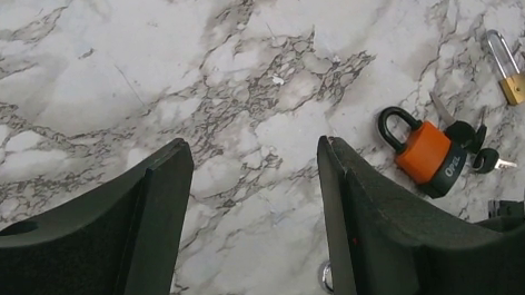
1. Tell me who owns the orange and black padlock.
I can't tell from the photo who owns the padlock.
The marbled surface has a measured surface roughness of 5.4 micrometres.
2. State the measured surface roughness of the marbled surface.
The marbled surface has a measured roughness of 5.4 micrometres.
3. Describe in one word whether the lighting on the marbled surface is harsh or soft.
Soft
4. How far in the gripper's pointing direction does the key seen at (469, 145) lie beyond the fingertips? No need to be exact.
0.11 m
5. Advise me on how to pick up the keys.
Grip them gently by their wide heads rather than by the thin blades.
